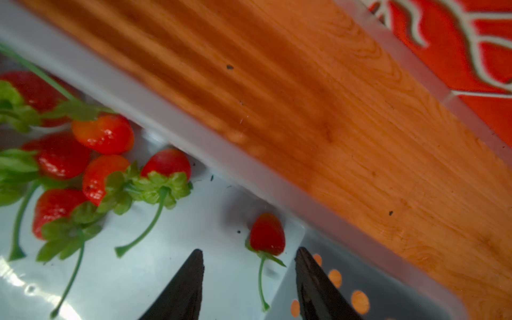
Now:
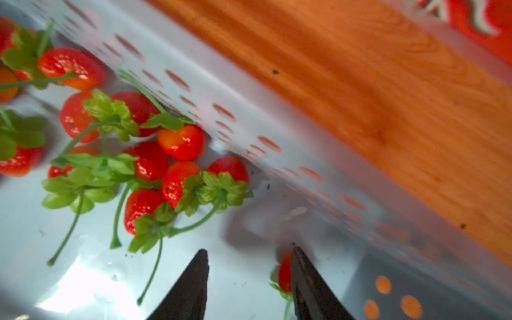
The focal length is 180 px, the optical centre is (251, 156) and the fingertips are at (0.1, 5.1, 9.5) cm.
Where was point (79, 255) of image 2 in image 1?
out of view
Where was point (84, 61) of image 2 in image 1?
out of view
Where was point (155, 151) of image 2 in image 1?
[69, 144]
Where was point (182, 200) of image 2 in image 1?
[106, 199]
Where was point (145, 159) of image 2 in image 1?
[53, 155]
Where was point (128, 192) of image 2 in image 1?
[36, 192]
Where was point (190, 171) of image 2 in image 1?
[116, 166]
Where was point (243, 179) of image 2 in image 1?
[186, 172]
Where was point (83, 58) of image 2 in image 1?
out of view
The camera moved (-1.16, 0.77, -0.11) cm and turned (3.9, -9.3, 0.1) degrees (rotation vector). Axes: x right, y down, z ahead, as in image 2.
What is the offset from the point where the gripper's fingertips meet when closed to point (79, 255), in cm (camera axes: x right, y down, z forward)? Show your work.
In image 1: out of view, so can't triangulate
Estimated depth ≈ 10.6 cm
Right of the camera ≈ -10.1 cm
Down from the camera ≈ 5.5 cm
From the fingertips = (right, down, depth) - fingertips = (-10.1, 5.5, 10.6) - (0.1, 5.1, 9.5) = (-10.2, 0.4, 1.1) cm
Would the fingertips close on that exact spot? no
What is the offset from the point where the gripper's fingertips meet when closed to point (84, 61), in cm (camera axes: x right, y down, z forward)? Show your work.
In image 1: out of view, so can't triangulate
Estimated depth ≈ 10.0 cm
Right of the camera ≈ -9.3 cm
Down from the camera ≈ -4.9 cm
From the fingertips = (right, down, depth) - fingertips = (-9.3, -4.9, 10.0) - (0.1, 5.1, 9.5) = (-9.4, -10.0, 0.5) cm
Would the fingertips close on that exact spot? no
